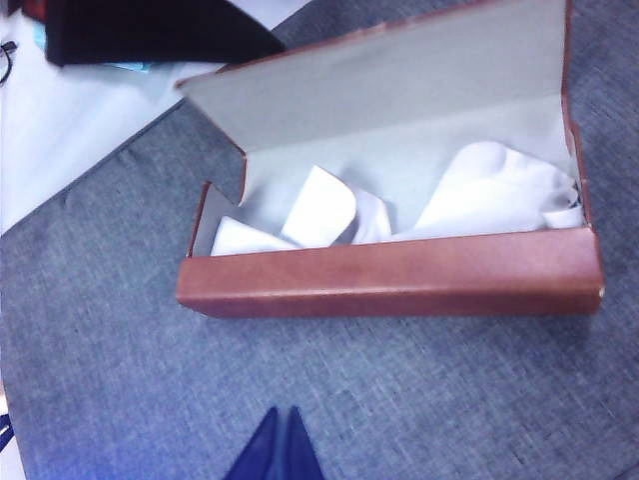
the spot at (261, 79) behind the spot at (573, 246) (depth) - 56 millimeters.
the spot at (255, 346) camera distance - 210 millimeters.
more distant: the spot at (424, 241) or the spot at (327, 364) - The spot at (327, 364).
